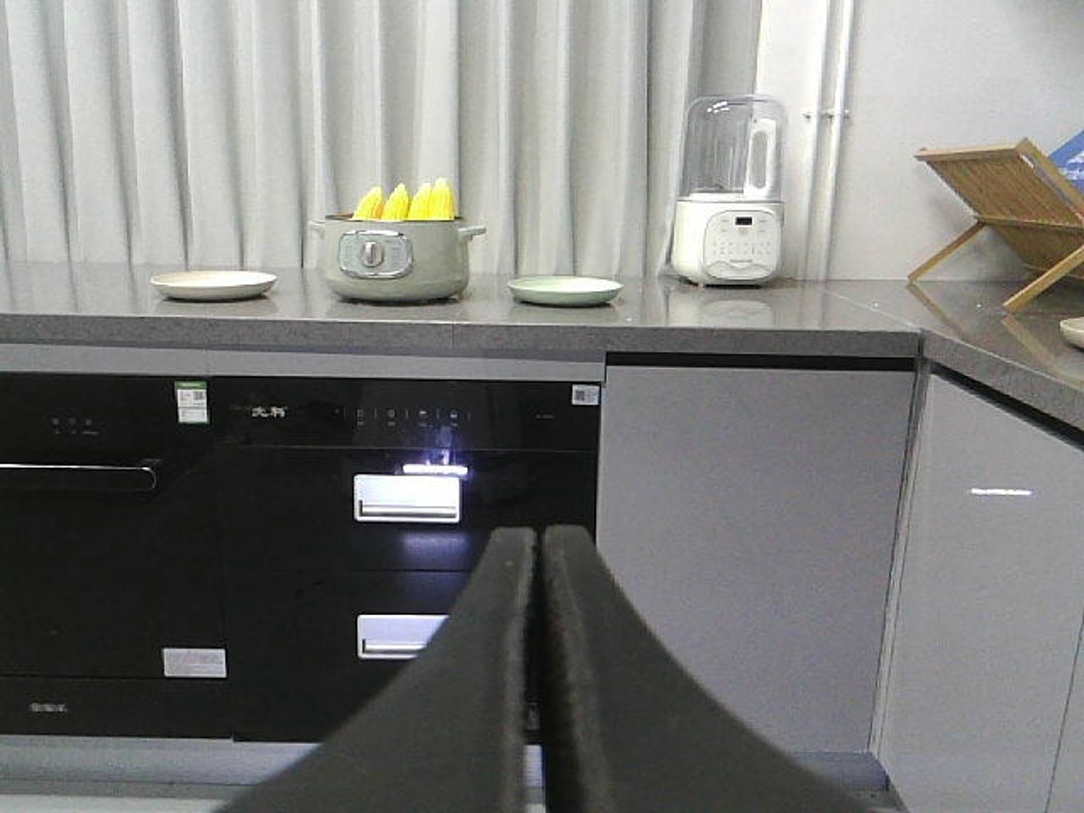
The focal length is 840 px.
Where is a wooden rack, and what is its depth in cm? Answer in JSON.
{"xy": [1013, 190], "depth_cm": 150.4}
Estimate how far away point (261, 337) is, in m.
1.24
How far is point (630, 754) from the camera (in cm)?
6.6
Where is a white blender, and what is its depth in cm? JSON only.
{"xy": [729, 215], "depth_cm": 161.6}
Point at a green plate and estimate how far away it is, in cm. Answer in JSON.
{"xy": [569, 292], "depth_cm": 136.1}
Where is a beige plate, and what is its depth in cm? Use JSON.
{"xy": [205, 287], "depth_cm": 134.0}
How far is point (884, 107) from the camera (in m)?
1.78
